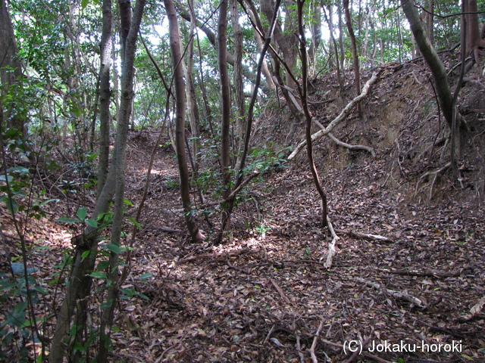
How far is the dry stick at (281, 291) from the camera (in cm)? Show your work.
Opposite edges: (270, 278), (289, 303)
Physical size ≈ 34.6 cm
Apparent size = sqrt((289 - 270)^2 + (303 - 278)^2) = 31 px
Focal length ≈ 320 px
Depth = focal length * physical size / apparent size = 320 * 34.6 / 31 = 357.2 cm
